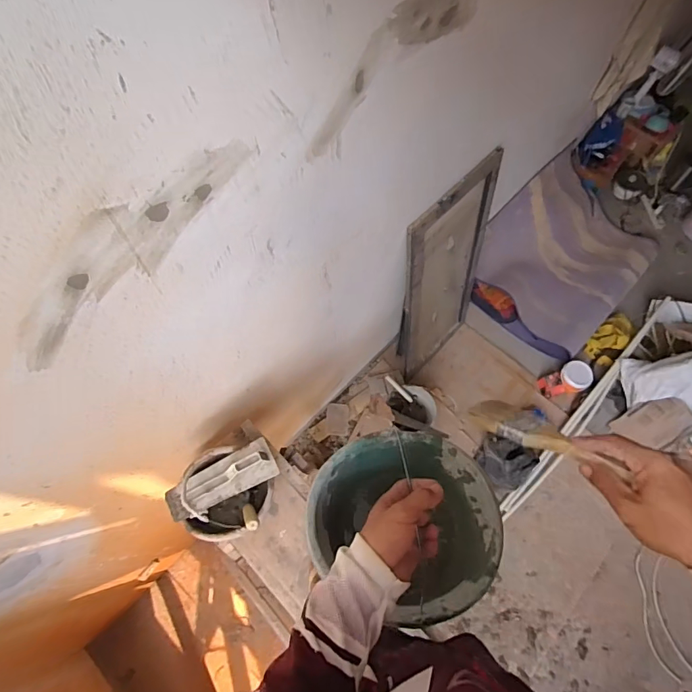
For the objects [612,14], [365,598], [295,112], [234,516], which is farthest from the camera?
[612,14]

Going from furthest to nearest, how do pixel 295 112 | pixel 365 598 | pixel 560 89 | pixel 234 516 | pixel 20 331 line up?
pixel 560 89 > pixel 234 516 > pixel 295 112 > pixel 20 331 > pixel 365 598

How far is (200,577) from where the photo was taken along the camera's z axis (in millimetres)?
2101

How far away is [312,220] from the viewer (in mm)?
1089

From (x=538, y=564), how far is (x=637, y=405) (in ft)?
3.308

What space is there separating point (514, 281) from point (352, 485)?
228.5 centimetres

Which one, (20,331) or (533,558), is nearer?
(20,331)

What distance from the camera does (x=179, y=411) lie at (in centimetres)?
121.4

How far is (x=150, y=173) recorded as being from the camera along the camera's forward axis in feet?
2.145

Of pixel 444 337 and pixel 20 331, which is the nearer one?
pixel 20 331

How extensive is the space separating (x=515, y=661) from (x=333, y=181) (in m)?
2.228

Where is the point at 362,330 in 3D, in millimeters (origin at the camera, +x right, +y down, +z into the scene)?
(75, -69, 2015)

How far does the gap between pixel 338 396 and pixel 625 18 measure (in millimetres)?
2244

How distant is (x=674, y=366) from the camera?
7.628ft

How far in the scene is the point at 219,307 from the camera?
3.369ft

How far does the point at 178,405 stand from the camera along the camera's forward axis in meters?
1.187

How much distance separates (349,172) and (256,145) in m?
0.360

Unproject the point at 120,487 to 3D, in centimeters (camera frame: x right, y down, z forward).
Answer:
(-61.8, 38.9, 123.3)

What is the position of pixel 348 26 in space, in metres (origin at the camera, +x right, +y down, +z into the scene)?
(0.005, -0.540, 0.760)

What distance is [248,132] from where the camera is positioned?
2.426 feet

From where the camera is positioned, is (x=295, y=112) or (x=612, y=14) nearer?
(x=295, y=112)

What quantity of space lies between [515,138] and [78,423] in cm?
233.3

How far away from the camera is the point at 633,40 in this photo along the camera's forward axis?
2.121 m
